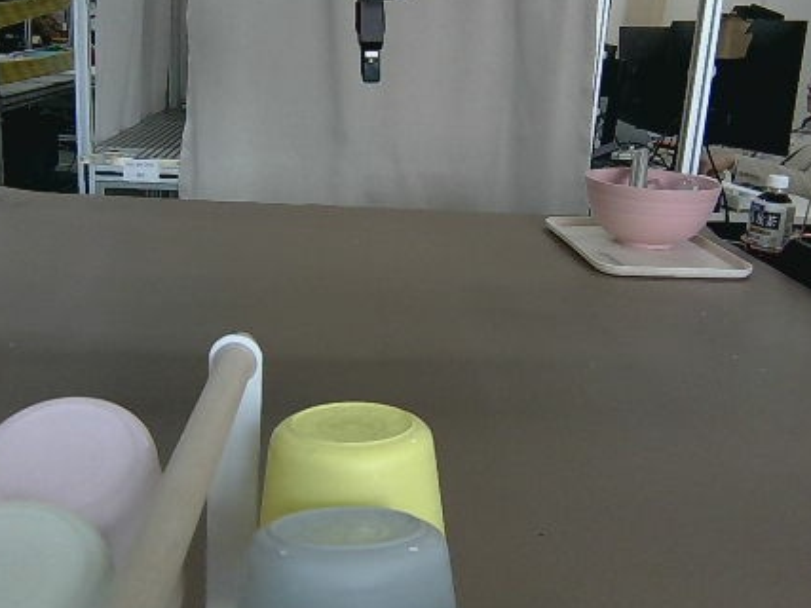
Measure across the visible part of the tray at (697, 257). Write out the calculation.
Real size ≈ 25.4 cm
Edge pixels: (563, 239), (751, 271)
Size in the image = √((751 - 563)² + (271 - 239)²) = 191 px
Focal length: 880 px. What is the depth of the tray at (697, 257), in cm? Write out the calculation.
Distance from the camera = focal length · real size / size in the image = 880 · 25.4 / 191 = 117.0 cm
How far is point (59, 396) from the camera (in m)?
0.692
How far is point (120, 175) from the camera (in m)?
2.046
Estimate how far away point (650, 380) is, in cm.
79.6
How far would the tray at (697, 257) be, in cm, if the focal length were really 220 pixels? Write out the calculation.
Distance from the camera = focal length · real size / size in the image = 220 · 25.4 / 191 = 29.3 cm
